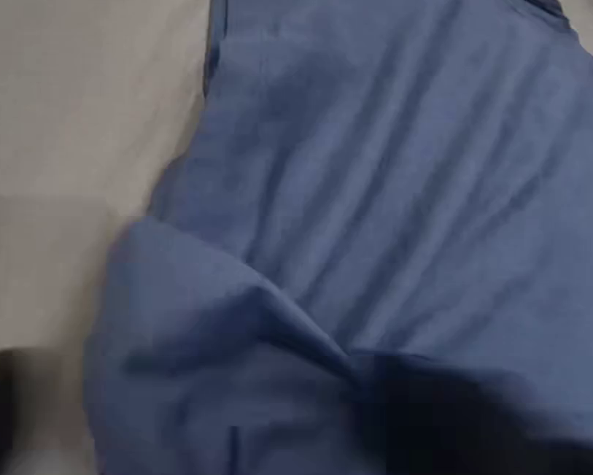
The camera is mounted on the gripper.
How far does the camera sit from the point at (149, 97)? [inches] 5.7 in
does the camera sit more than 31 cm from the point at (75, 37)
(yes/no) No
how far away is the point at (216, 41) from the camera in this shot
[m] 0.166 m
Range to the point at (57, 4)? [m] 0.132 m
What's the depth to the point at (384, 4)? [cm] 22.9 cm
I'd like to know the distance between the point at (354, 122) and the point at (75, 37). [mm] 127 mm
